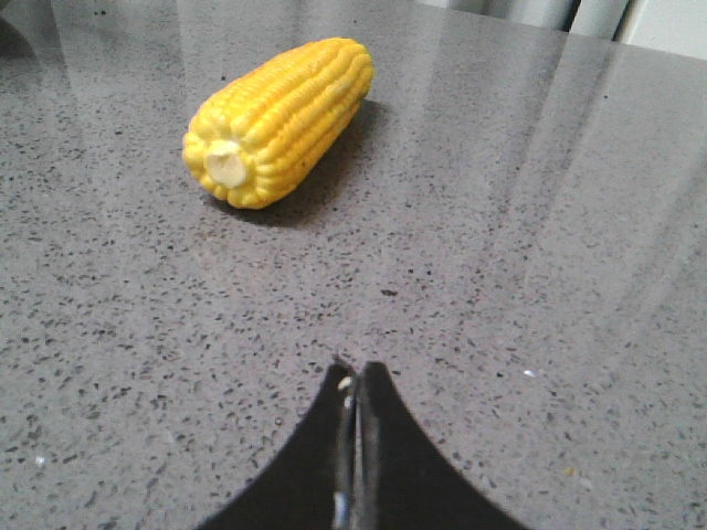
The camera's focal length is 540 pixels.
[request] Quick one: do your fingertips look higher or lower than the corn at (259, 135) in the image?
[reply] lower
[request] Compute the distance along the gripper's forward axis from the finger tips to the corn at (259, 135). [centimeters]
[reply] approximately 10.9 cm
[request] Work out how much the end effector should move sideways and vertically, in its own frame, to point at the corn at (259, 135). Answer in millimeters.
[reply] left 36 mm; up 41 mm
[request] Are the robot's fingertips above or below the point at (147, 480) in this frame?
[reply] above
